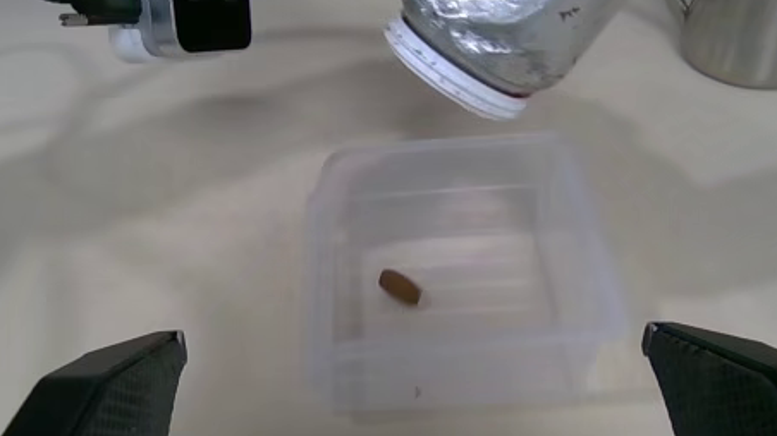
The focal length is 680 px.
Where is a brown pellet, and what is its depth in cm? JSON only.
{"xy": [397, 284], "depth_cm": 29.4}
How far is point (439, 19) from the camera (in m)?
0.220
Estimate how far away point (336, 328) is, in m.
0.294
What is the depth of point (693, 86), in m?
0.389
